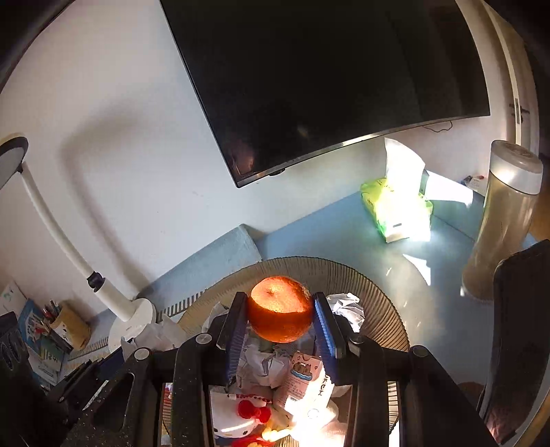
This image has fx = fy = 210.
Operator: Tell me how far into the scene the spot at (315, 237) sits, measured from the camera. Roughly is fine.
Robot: 41 cm.
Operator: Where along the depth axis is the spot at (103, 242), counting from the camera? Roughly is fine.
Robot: 35 cm.
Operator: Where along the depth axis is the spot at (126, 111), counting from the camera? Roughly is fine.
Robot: 25 cm.
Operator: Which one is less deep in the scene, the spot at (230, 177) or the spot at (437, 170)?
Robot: The spot at (230, 177).
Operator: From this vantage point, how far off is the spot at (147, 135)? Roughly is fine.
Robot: 29 cm.
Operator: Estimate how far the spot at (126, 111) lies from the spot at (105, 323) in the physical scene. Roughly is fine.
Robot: 51 cm.
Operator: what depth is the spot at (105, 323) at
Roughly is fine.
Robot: 40 cm.
